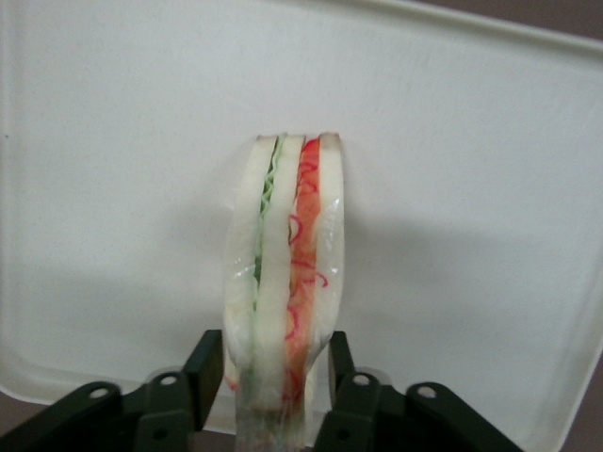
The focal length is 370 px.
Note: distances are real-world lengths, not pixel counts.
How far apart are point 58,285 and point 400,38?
0.246 meters

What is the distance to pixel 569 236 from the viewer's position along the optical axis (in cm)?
21.5

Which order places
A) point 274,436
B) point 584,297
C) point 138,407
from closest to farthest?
point 138,407 < point 274,436 < point 584,297

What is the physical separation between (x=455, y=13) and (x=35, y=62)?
0.224 m

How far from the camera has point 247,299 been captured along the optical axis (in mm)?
146

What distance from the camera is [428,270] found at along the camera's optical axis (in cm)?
22.1

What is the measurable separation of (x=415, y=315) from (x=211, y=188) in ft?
0.480

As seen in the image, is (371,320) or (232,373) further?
(371,320)

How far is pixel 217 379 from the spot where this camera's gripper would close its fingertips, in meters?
0.029

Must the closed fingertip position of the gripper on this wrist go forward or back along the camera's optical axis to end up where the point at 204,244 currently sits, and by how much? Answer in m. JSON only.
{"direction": "forward", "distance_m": 0.055}

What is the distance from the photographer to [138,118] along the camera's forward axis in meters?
0.202

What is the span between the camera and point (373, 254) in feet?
0.716

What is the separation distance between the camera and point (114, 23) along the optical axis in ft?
0.626

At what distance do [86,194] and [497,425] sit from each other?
11.87 inches

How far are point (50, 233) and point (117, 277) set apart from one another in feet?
0.152

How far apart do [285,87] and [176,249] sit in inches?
4.44

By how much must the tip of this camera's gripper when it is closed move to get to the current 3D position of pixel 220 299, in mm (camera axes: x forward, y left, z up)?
(63, 40, 10)

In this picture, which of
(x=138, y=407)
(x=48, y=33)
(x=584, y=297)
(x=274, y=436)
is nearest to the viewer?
(x=138, y=407)

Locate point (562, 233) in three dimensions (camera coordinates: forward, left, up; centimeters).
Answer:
(21.4, -15.3, -0.1)

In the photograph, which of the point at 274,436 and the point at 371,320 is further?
the point at 371,320

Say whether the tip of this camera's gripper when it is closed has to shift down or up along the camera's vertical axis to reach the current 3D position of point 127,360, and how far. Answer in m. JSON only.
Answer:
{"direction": "down", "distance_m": 0.032}

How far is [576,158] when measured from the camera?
205 mm

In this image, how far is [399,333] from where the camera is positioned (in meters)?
0.230

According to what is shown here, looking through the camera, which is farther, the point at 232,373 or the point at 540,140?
the point at 540,140

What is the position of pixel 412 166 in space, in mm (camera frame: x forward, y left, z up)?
(207, -61, 37)

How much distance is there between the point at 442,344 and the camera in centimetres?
23.2

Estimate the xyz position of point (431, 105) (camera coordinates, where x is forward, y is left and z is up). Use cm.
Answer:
(19.9, -6.9, 6.8)
